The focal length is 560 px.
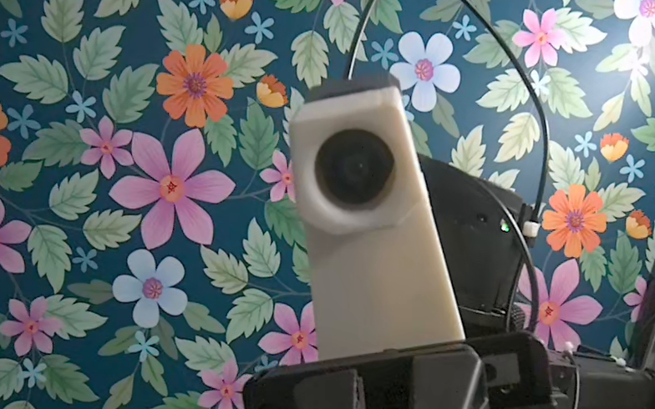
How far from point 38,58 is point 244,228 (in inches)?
11.56

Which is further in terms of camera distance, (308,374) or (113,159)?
(113,159)

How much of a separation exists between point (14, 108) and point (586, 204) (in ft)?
2.33

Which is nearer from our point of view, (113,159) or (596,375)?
(596,375)

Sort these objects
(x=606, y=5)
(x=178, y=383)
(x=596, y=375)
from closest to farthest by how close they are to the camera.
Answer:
(x=596, y=375), (x=178, y=383), (x=606, y=5)

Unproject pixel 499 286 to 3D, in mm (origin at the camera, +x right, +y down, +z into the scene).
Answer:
(81, 37, 256)

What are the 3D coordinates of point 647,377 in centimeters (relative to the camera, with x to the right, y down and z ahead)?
(26.4, 13.3, 42.2)

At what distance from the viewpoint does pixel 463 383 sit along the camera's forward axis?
149mm

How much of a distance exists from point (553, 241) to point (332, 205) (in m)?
0.62

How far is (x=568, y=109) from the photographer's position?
0.73 meters

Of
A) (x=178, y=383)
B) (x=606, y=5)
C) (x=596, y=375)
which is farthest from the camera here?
(x=606, y=5)

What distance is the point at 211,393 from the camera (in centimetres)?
69.9

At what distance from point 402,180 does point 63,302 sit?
0.65 metres

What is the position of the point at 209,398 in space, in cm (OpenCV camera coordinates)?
(-14.9, 23.4, 69.9)

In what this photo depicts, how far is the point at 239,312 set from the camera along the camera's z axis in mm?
710

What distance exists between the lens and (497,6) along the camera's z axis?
744 millimetres

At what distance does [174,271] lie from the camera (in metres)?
0.71

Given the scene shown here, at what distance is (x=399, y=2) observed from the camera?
2.435 feet

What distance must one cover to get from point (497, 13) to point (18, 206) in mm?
623

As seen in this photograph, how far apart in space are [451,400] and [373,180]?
0.07 m

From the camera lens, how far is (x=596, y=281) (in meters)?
0.71

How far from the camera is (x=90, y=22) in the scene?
0.74 m
